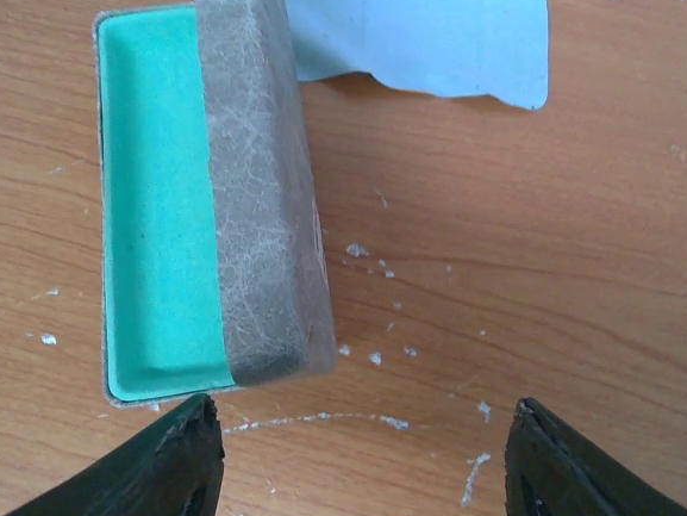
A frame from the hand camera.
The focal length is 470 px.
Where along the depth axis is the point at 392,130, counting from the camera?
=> ~20 cm
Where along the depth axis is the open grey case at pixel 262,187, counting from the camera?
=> ~11 cm
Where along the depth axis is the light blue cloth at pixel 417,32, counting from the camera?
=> ~22 cm
